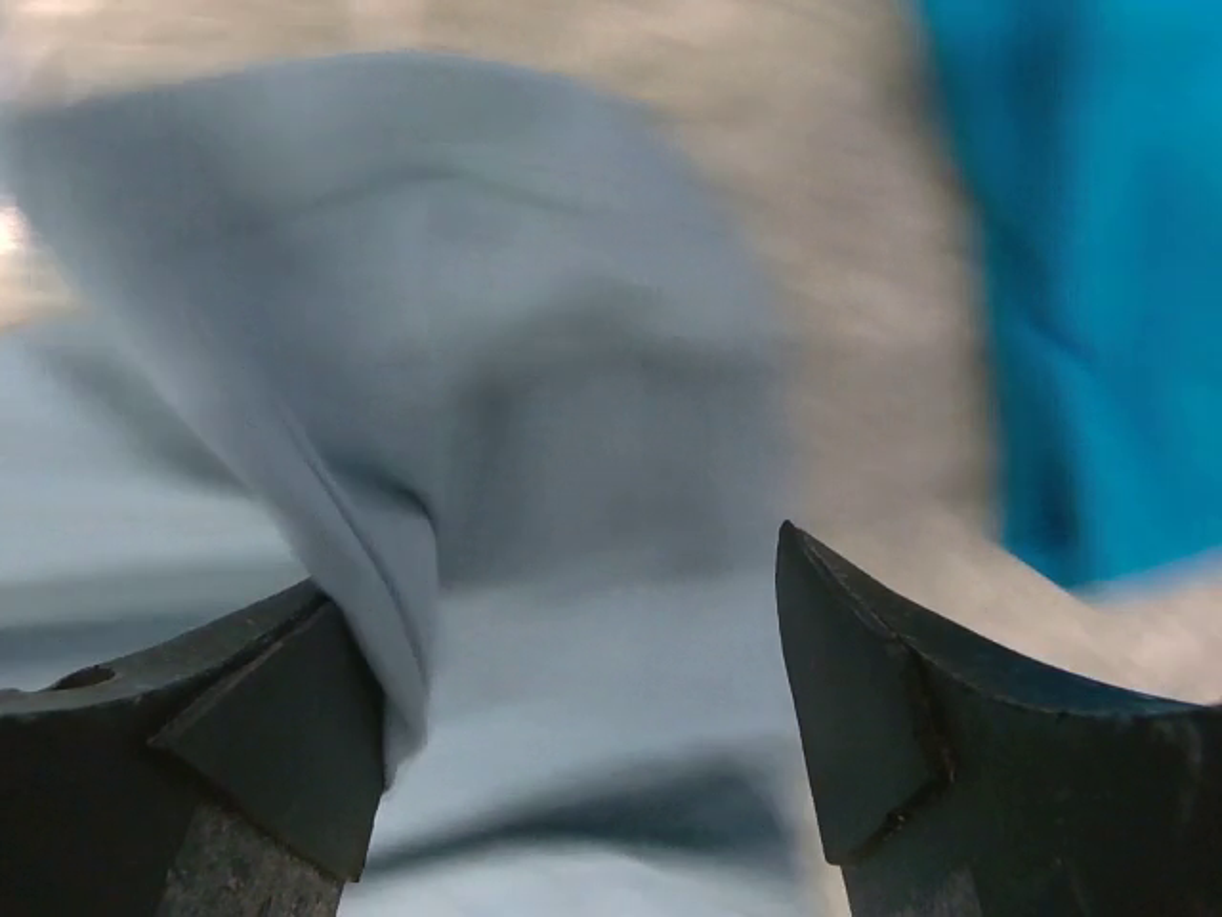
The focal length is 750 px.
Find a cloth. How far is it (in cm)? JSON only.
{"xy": [426, 342], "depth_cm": 14.7}
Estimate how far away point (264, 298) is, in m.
0.137
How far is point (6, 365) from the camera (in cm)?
13.0
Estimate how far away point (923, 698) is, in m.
0.075
